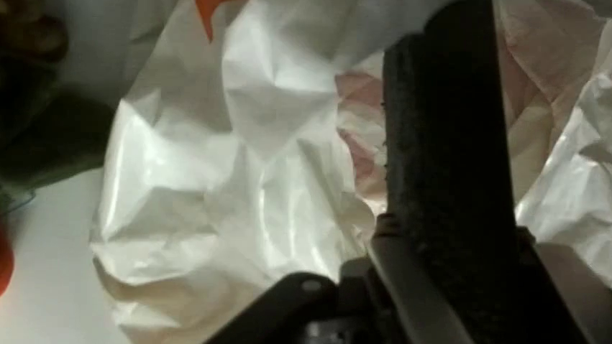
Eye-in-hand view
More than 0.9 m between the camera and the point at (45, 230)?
No
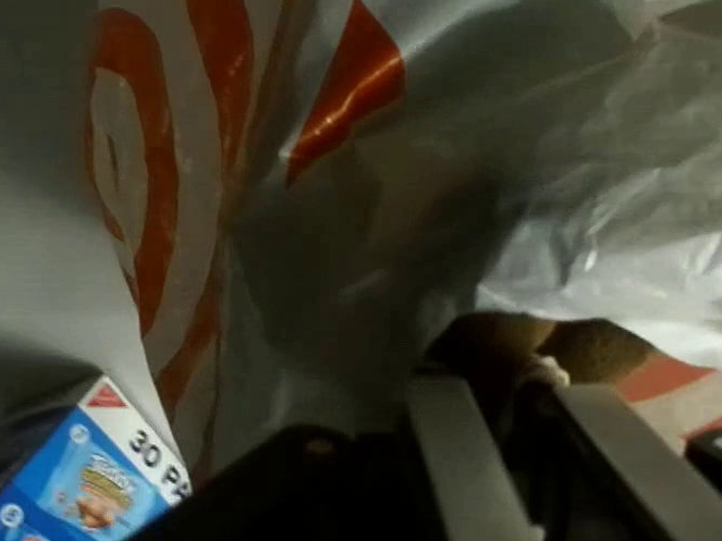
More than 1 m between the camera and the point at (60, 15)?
No
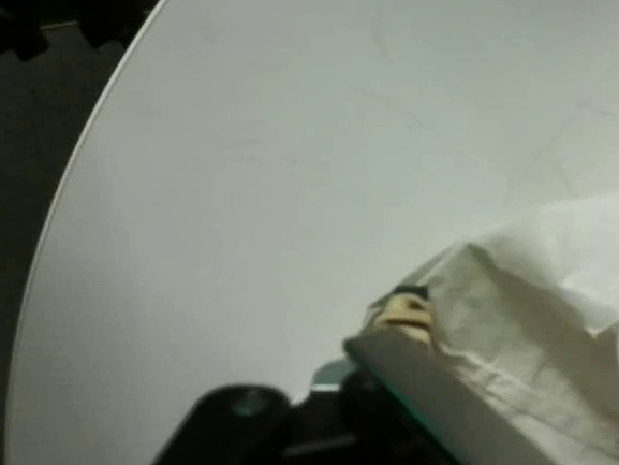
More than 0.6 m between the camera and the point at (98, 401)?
No
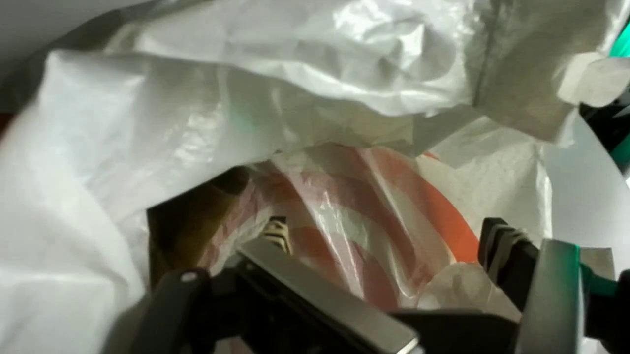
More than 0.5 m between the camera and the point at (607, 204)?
No
